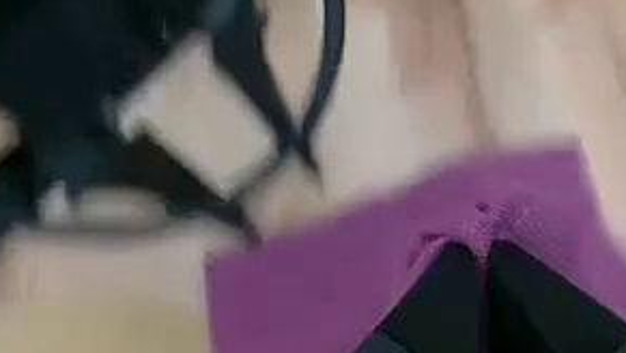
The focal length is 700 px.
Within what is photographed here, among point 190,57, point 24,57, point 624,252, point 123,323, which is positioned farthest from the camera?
point 190,57

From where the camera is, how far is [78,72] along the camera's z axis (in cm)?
22.7

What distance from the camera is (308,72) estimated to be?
44.5cm

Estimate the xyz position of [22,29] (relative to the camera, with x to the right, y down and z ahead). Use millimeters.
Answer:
(-85, -44, 217)

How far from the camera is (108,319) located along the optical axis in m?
0.405

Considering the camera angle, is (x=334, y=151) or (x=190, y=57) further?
(x=190, y=57)

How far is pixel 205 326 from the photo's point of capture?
15.18 inches

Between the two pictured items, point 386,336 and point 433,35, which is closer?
point 386,336

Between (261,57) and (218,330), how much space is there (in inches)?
6.37

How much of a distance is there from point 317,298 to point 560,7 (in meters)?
0.230

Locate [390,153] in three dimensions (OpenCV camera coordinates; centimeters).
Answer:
(4.6, -1.3, 40.3)

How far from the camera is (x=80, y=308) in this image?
1.361ft

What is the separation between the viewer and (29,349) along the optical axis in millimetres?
410

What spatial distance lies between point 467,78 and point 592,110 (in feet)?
0.249

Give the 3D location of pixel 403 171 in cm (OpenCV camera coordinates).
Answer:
(5.2, -0.3, 39.5)

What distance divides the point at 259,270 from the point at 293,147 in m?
0.106

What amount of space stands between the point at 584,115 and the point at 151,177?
234 millimetres

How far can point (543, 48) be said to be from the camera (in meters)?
0.404

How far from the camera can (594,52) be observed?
1.287 feet

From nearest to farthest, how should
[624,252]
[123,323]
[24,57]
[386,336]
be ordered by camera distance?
[386,336] → [24,57] → [624,252] → [123,323]

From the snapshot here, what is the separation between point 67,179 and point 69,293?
0.157m

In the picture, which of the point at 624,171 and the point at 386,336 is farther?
the point at 624,171

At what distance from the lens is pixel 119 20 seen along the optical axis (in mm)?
225
